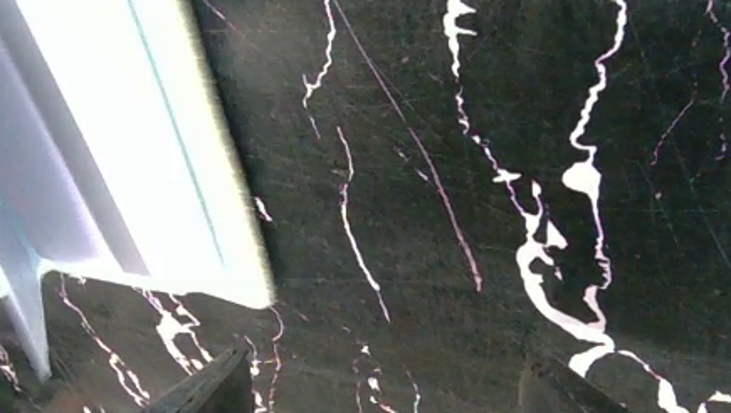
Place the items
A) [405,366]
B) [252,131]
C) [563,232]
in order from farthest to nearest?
[405,366], [252,131], [563,232]

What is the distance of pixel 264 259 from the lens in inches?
7.50

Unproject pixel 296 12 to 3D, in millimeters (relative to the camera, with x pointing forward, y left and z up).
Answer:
(145, 13, 37)

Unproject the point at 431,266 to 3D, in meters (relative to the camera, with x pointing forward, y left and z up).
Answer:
(0.166, -0.015, -0.014)

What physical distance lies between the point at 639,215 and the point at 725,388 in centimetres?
4.5

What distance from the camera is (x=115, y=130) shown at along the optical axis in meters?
0.182

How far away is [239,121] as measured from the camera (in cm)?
16.8

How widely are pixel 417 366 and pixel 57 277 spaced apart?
0.439ft

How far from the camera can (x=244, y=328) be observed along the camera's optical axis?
214mm

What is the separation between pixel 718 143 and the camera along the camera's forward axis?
12.0 cm

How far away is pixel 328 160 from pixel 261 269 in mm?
44

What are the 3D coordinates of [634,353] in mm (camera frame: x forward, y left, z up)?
(152, -58, -32)

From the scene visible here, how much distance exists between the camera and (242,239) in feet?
0.612

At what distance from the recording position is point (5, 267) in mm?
209

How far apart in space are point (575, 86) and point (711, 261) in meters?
0.042

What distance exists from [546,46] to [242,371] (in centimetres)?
8.1

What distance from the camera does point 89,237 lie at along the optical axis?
212 millimetres

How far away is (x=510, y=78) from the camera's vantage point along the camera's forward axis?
0.132m

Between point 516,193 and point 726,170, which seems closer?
point 726,170

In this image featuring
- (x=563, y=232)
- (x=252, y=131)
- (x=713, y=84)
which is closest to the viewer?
(x=713, y=84)

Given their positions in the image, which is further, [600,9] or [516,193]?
[516,193]

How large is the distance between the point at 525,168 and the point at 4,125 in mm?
138

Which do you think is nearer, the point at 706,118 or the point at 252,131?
the point at 706,118
